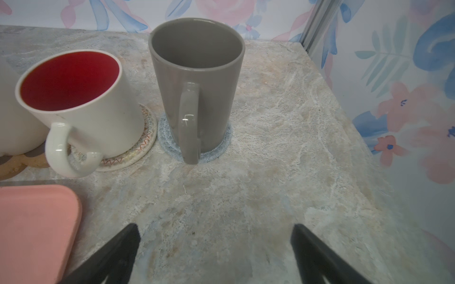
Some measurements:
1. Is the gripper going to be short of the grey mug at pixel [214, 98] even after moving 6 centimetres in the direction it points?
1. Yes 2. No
1
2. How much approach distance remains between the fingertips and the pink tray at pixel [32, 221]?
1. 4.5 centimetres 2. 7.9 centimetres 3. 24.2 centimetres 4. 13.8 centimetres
1
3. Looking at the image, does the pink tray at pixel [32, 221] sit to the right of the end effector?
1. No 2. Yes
1
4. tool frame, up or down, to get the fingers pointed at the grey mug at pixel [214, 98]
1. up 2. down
1
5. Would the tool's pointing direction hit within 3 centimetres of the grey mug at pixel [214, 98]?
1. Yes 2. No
2
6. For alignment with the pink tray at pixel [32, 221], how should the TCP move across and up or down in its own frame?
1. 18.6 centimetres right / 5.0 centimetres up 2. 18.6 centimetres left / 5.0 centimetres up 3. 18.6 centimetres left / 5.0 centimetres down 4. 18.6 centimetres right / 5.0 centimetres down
3
